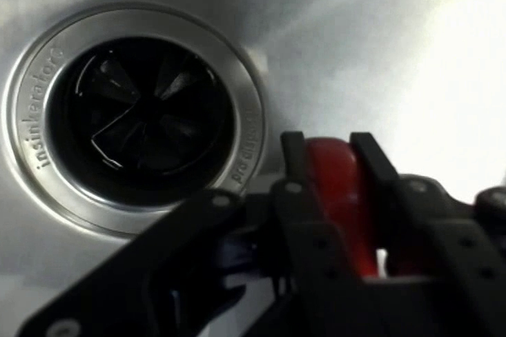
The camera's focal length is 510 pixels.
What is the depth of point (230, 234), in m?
0.116
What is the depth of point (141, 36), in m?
0.218
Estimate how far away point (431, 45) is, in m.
0.227
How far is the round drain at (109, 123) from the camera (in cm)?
23.5
